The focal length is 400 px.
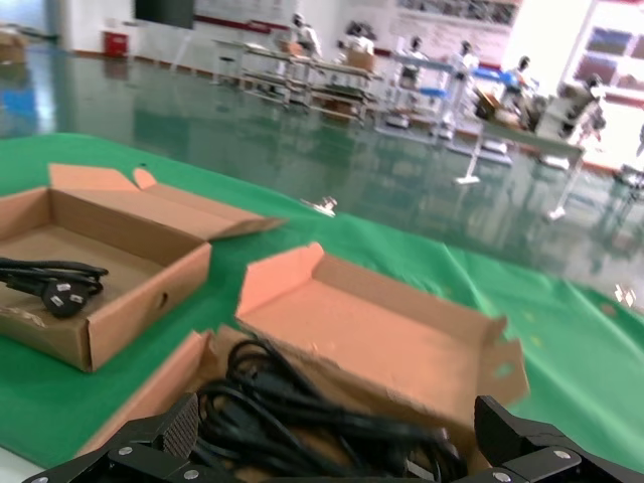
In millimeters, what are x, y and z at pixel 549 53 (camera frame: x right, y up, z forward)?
(2373, 1993, 4096)

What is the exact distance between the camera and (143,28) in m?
5.992

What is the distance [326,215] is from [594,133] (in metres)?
2.941

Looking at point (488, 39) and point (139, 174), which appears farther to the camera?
point (488, 39)

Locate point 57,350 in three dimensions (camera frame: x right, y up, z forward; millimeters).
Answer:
(-223, -90, 327)

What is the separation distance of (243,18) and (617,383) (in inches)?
240.03

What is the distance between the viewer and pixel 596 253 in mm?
2713

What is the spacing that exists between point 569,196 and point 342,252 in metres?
3.820

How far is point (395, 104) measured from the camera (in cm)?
476.9

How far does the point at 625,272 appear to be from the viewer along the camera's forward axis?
99.59 inches

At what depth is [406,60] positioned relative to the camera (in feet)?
14.919

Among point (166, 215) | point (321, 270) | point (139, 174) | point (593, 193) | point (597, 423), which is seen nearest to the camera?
point (597, 423)

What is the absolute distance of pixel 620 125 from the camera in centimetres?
392.3

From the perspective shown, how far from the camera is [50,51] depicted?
5.895 m

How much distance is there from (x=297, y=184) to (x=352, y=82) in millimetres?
2383

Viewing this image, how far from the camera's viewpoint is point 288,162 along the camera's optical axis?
3.460m

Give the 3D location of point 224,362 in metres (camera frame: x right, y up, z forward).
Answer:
(-0.088, -0.106, 0.348)

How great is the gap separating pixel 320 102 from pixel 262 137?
4.623ft

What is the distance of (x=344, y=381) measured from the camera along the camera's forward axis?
0.330 m

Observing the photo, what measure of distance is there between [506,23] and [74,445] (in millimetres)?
5184

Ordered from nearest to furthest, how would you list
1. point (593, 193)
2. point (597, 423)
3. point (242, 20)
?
point (597, 423) → point (593, 193) → point (242, 20)

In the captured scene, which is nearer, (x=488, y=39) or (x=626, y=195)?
(x=626, y=195)

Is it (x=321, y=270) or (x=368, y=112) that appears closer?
(x=321, y=270)
